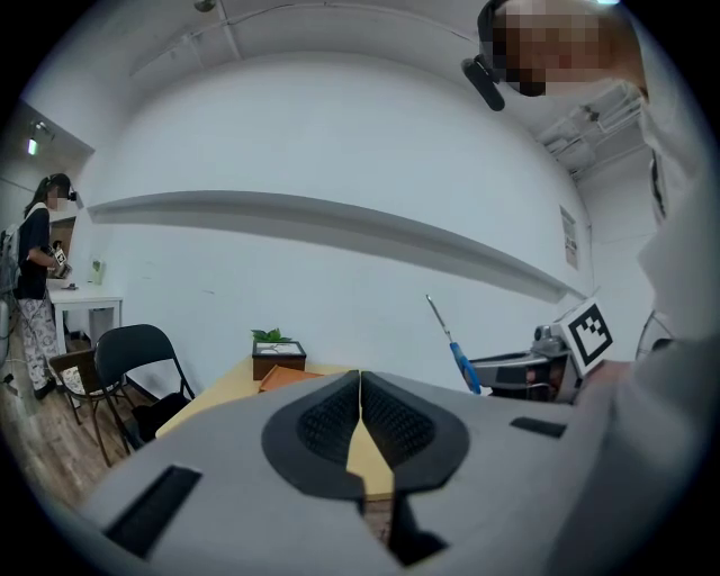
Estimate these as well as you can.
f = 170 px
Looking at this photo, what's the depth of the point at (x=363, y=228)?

About 34.2in.

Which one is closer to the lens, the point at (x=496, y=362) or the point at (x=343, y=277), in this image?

The point at (x=496, y=362) is closer to the camera.

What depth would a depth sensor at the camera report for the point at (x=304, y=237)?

Approximately 32.7in.

